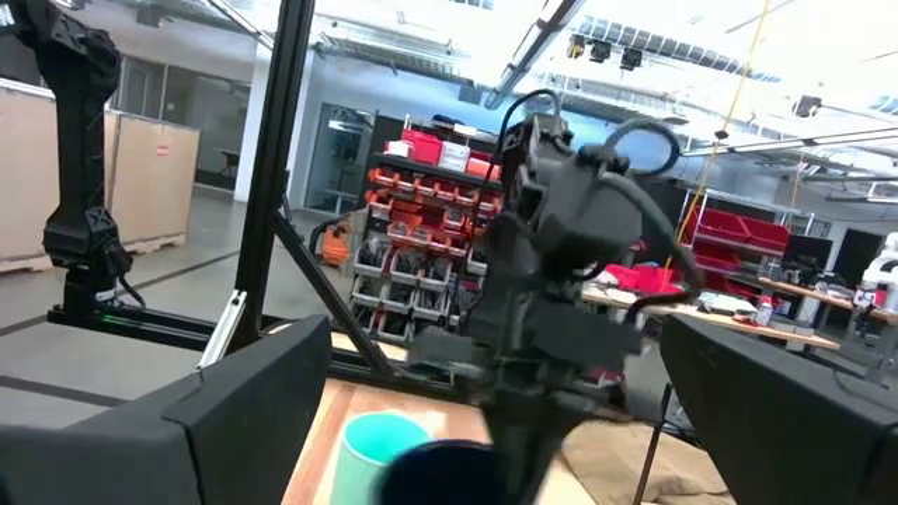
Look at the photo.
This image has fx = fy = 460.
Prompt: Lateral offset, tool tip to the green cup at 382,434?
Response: Something like 7.8 cm left.

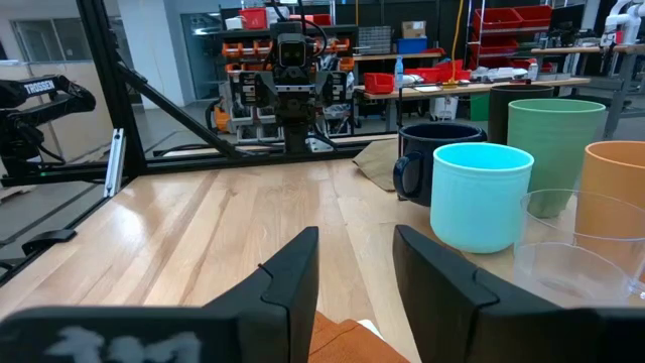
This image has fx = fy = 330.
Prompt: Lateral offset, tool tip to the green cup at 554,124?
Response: Something like 21.8 cm right.

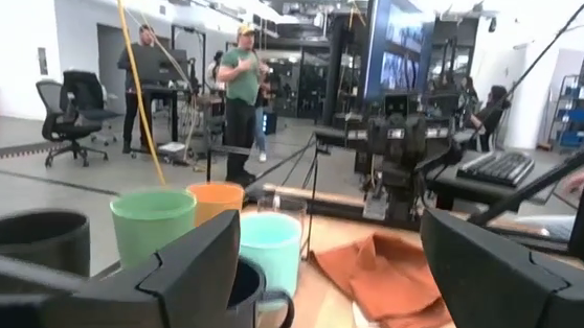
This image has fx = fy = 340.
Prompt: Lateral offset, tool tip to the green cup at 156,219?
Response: Something like 14.9 cm left.

